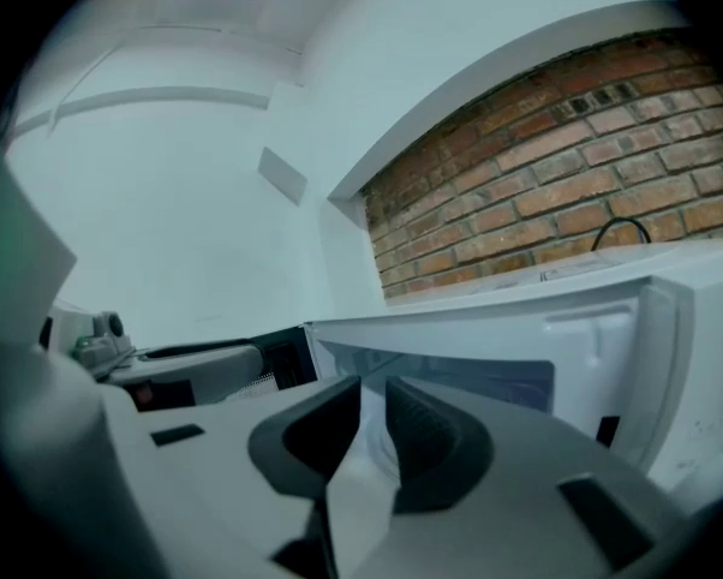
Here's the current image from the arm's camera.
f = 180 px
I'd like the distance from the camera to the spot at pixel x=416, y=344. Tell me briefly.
Depth: 121 mm.

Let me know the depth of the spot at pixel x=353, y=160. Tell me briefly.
That's 467 mm.

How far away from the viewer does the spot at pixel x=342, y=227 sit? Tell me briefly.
643 mm.

